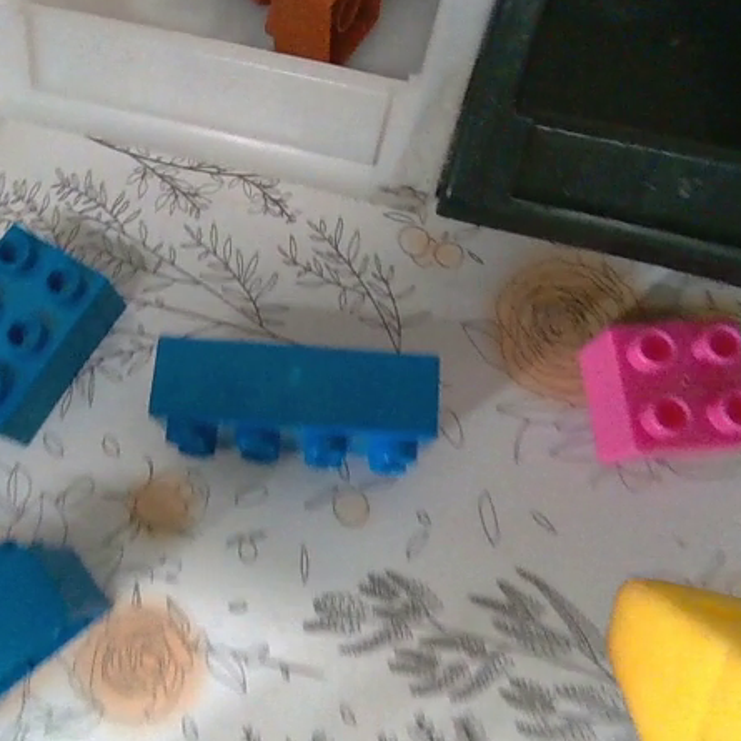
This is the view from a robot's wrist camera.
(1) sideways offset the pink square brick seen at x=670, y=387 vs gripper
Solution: 9.2 cm right.
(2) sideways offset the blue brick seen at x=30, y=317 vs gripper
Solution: 6.2 cm left.
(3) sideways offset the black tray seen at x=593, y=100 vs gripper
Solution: 8.5 cm right.
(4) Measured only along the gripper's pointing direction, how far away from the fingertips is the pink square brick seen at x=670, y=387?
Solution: 6.7 cm.
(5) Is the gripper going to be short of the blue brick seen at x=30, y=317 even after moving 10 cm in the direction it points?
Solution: No.
